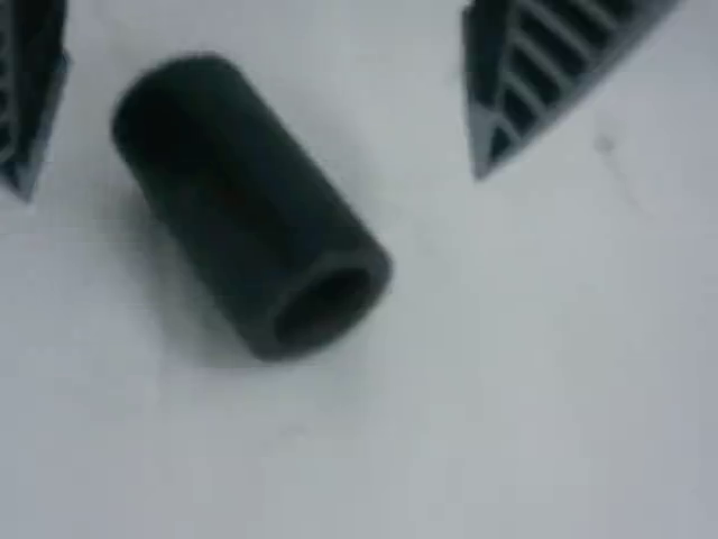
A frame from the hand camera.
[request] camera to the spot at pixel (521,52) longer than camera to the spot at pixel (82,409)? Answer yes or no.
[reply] no
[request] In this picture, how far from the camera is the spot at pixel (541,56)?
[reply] around 72 mm
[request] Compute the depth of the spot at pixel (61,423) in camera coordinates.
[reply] around 200 mm
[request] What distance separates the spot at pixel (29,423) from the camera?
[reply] around 197 mm
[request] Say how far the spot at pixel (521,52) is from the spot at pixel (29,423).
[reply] around 215 mm
